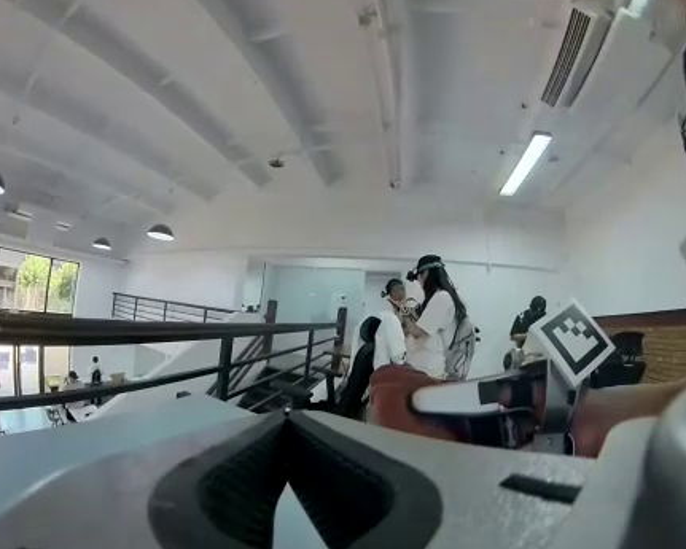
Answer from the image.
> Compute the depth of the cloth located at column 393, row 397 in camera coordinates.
~22 centimeters
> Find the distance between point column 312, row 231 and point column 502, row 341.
~375 centimeters
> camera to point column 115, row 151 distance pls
~277 centimeters
